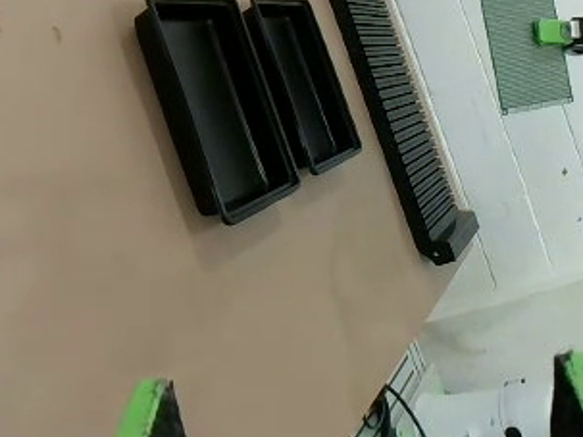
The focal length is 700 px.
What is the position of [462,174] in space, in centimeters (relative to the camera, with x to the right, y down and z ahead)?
(52.5, -13.4, 209.8)

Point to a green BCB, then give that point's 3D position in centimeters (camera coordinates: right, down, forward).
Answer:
(530, 45), at (21.4, -15.6, 59.1)

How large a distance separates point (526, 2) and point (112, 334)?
44.7 cm

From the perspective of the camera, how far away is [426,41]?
203.8 centimetres

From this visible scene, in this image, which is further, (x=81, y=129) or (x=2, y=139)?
(x=81, y=129)

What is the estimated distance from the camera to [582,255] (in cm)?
201.3

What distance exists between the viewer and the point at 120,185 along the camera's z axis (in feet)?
1.54

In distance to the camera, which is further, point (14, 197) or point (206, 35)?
point (206, 35)

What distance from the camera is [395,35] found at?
1041 millimetres

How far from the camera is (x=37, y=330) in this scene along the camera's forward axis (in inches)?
14.84

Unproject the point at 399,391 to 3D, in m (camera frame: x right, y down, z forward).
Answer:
(0.165, 0.276, 1.072)

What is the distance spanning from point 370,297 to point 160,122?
341mm

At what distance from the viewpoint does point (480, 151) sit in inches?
80.97

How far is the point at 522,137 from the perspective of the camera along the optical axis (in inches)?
78.54

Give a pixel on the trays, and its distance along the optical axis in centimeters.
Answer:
(214, 101), 59.4 centimeters

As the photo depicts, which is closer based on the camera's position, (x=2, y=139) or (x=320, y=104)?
(x=2, y=139)

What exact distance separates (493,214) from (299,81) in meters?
1.48

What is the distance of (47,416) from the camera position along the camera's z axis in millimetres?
365

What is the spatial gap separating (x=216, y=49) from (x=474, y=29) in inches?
60.55
